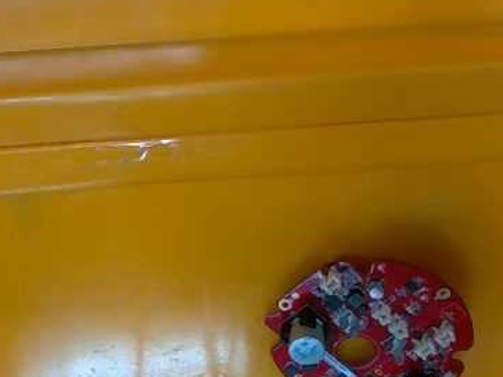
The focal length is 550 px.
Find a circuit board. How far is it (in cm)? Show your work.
Location: (398, 318)
Edges: (280, 340), (472, 330)
Size in the image = sqrt((472 - 280)^2 + (340 - 330)^2) = 192 px
Real size ≈ 8.7 cm
Distance = focal length * real size / size in the image = 550 * 8.7 / 192 = 24.9 cm
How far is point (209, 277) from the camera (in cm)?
24.6
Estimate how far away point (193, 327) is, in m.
0.255
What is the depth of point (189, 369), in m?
0.263
